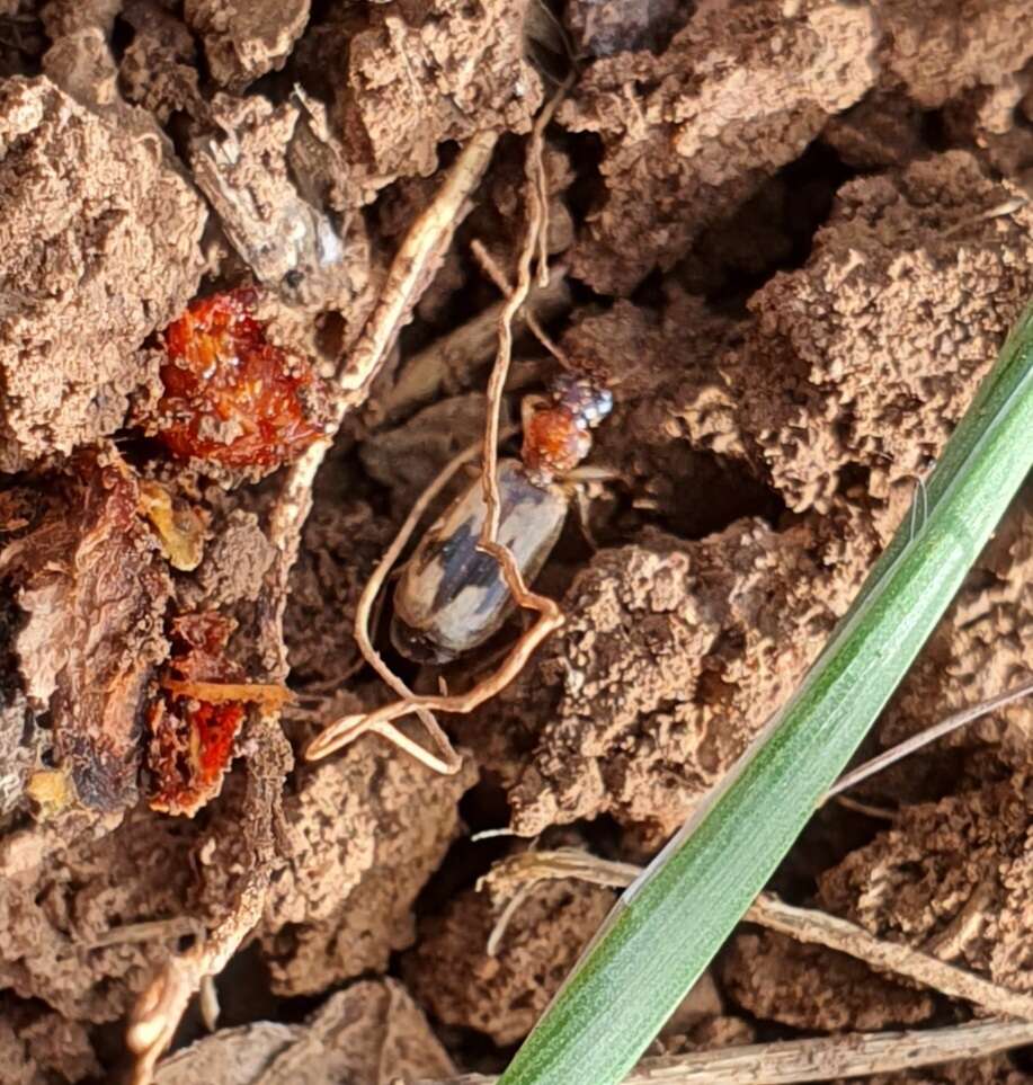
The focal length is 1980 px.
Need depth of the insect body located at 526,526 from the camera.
0.051 meters
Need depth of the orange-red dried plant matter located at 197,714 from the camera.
0.046 meters
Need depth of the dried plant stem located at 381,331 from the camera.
0.048 meters
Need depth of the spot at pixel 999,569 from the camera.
0.048 meters
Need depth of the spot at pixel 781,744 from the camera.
0.040 meters
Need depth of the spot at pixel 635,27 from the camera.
0.048 meters
